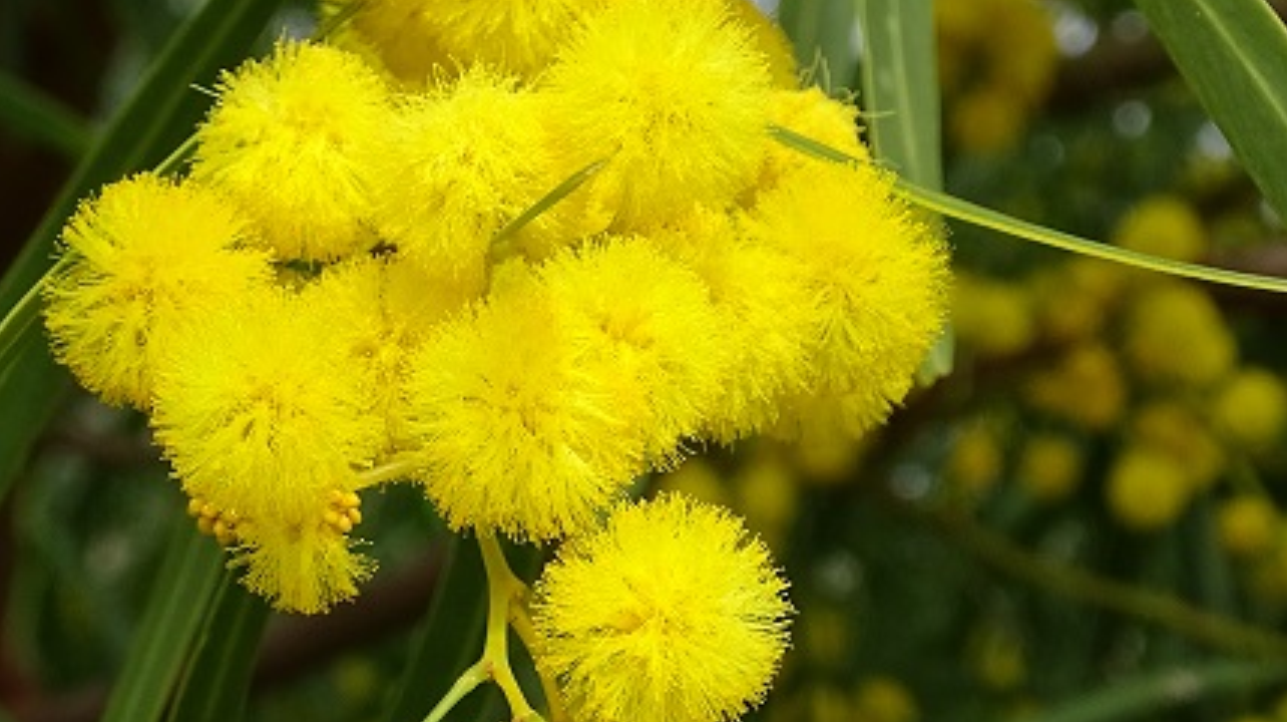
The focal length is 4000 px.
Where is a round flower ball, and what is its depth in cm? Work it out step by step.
Location: (660, 624)
Edge pixels: (557, 687), (768, 555)
Span in the image = √((768 - 557)² + (687 - 555)²) = 249 px
True span ≈ 1.3 cm
Distance from the camera = focal length × true span / span in the image = 4000 × 1.3 / 249 = 20.9 cm
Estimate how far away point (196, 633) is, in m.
0.251
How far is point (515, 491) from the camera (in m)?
0.206
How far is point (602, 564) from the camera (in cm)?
20.8
